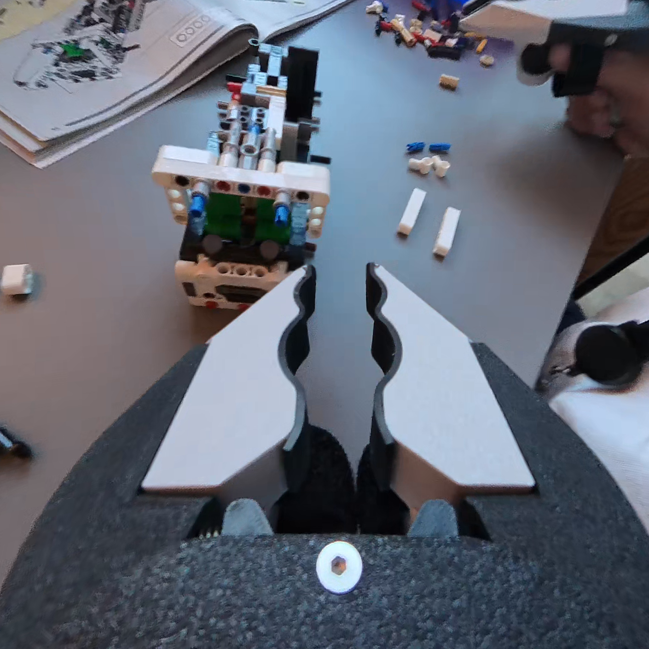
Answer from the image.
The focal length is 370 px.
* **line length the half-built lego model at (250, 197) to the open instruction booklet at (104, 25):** 222 mm
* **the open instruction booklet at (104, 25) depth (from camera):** 263 mm
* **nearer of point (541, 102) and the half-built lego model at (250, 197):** the half-built lego model at (250, 197)
